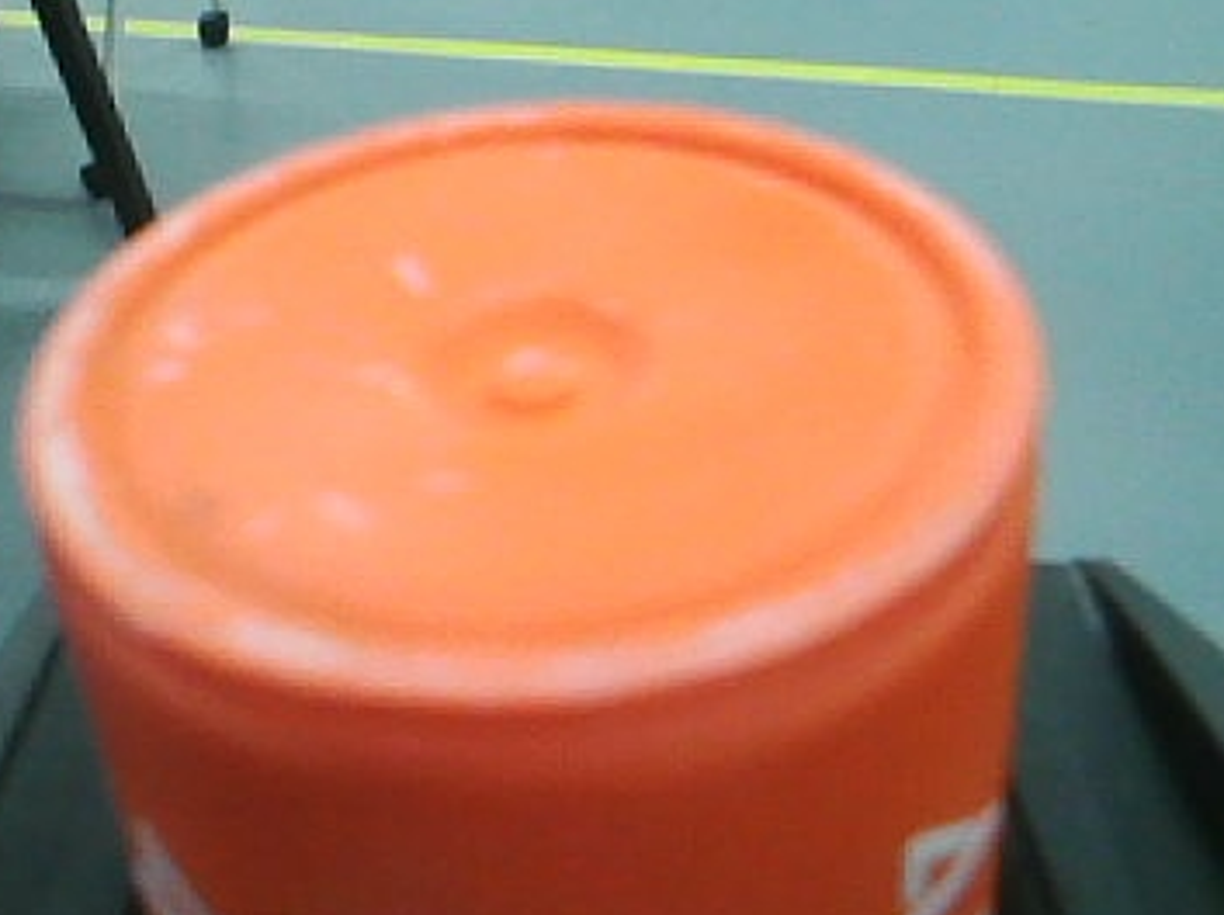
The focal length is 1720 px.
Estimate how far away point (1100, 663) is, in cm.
9.4
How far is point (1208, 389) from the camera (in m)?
1.840
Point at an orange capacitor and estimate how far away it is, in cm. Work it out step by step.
Pixel: (532, 445)
Endpoints: (60, 603), (1024, 603)
Span in the image = 1024 - 60 = 964 px
Actual span ~ 4.1 cm
Distance from the camera = focal length * actual span / span in the image = 1720 * 4.1 / 964 = 7.3 cm
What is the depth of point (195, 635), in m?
0.067
